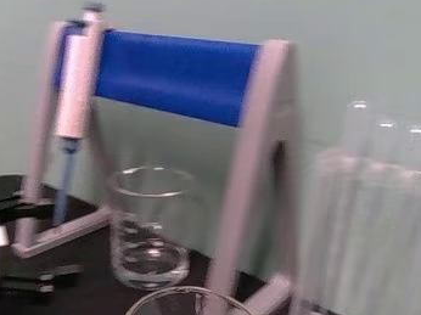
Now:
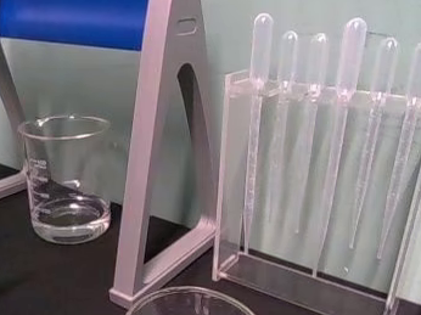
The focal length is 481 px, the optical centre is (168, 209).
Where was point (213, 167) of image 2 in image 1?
[294, 230]
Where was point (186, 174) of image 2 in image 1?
[264, 231]
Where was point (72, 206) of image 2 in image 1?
[151, 251]
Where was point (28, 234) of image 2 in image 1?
[108, 275]
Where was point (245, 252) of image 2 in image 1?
[321, 314]
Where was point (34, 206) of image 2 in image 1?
[118, 252]
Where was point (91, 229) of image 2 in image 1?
[170, 277]
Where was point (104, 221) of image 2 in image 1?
[181, 270]
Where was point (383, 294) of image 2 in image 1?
out of view
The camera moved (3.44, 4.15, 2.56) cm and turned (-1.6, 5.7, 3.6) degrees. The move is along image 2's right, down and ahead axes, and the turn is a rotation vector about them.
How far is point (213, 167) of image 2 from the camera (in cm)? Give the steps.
Same point in image 1: (294, 230)
Lens distortion: small
With the camera's turn undone = (294, 230) rotated by (1.6, -5.7, -3.6) degrees = (245, 210)
Disparity in y = 210 - 167 = 43 px
Pixels from centre = 210 - 209 = 1 px
Depth = (focal length * move down - pixels from centre * move ahead) / disparity = (481 * 4.15 - 1 * 2.56) / 43 = (1996.15 - 2.56) / 43 = 1993.59 / 43 = 46.4 cm
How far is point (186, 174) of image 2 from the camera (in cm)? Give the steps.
Same point in image 1: (264, 231)
Lens distortion: small
With the camera's turn undone = (264, 231) rotated by (1.6, -5.7, -3.6) degrees = (216, 213)
Disparity in y = 213 - 174 = 39 px
Pixels from centre = 213 - 209 = 4 px
Depth = (focal length * move down - pixels from centre * move ahead) / disparity = (481 * 4.15 - 4 * 2.56) / 39 = (1996.15 - 10.24) / 39 = 1985.91 / 39 = 50.9 cm
